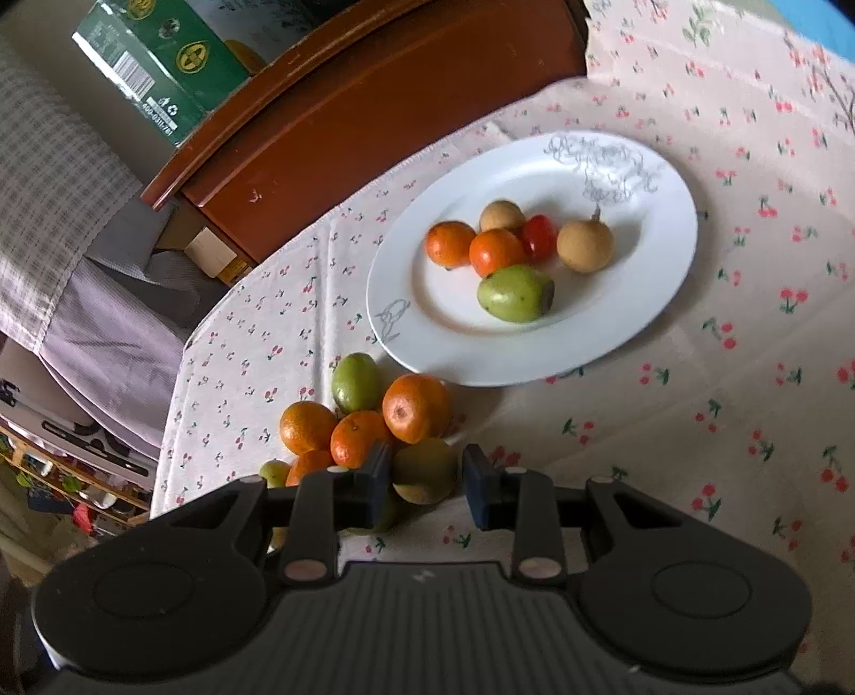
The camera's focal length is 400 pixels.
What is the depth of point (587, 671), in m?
0.03
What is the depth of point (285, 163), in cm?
34.3
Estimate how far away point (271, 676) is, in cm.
3.4
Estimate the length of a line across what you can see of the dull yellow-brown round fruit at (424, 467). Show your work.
Actual size: about 2.8 cm
Edges: (423, 505), (426, 439)
Apparent size = sqrt((426 - 423)^2 + (505 - 439)^2) = 66 px
